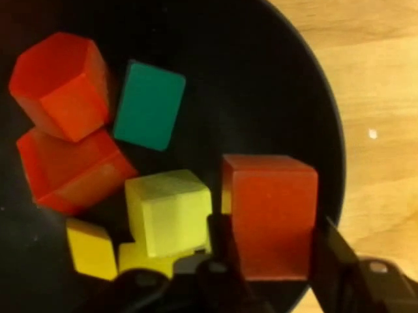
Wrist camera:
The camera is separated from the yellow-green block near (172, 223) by 210 mm.
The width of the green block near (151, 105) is 25 mm.
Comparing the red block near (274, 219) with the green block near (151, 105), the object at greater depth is the green block.
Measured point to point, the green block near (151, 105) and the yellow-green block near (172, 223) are 51 mm apart.
